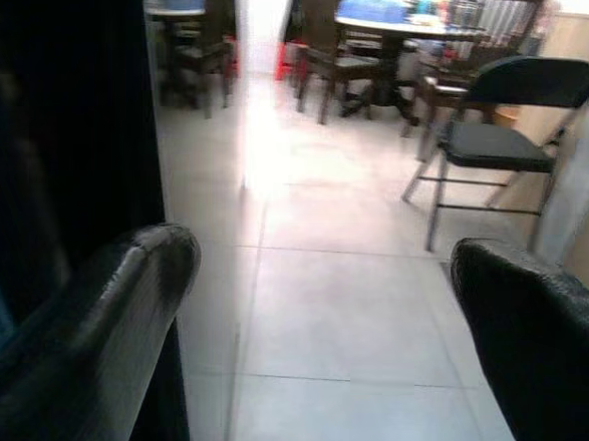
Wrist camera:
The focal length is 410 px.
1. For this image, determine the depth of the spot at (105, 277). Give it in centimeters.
6.7
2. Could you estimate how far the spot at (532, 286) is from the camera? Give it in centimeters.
7.4
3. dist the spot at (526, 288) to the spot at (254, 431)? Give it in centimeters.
93.3
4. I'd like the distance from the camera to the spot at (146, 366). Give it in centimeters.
7.6
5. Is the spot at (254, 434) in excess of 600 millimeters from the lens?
Yes.
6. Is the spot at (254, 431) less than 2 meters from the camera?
Yes.
